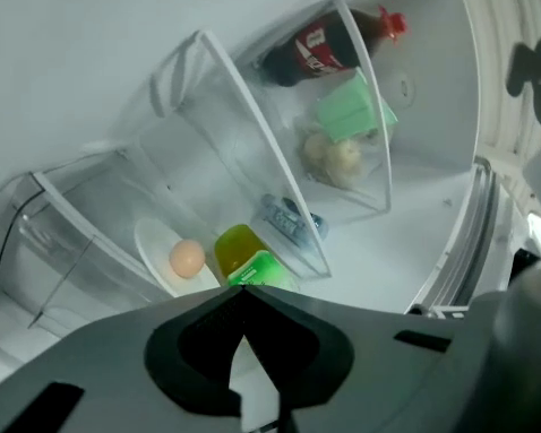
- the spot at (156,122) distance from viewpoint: 27.9 cm
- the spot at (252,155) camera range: 43.7 cm
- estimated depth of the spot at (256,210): 52.3 cm
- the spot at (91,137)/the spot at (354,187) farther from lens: the spot at (354,187)
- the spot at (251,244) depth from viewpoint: 36.7 cm
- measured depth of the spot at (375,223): 36.2 cm
